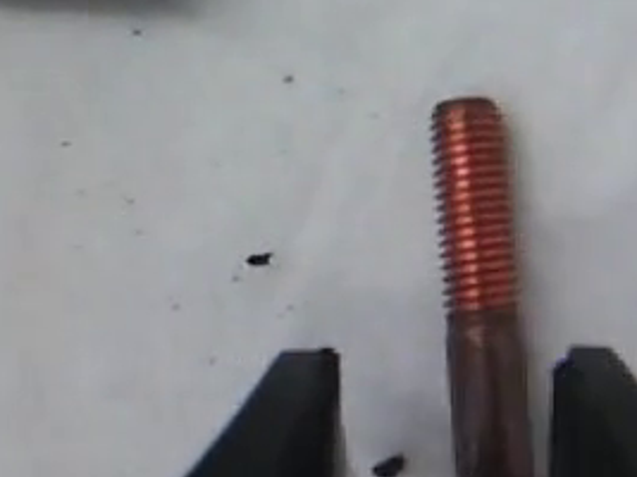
Taking 0.08 m as the threshold, is the spot at (323,36) beyond it from the camera? Yes or no?
yes
Tell me the distance from the viewpoint to the loose bolt near (480,296).
around 0.146 m
What distance separates the loose bolt near (480,296) from the spot at (184,399)?
around 0.045 m
